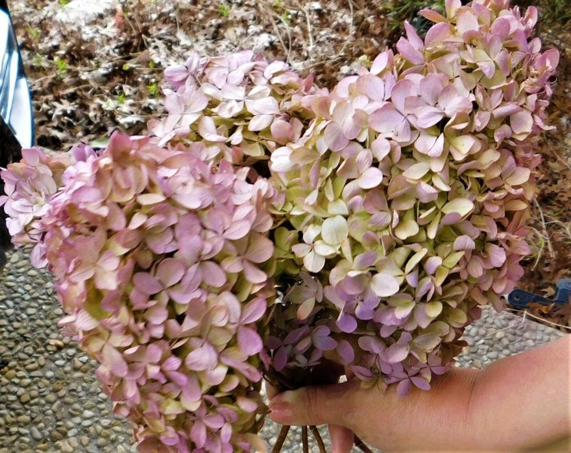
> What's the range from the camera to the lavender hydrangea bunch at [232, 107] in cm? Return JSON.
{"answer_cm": 65.1}
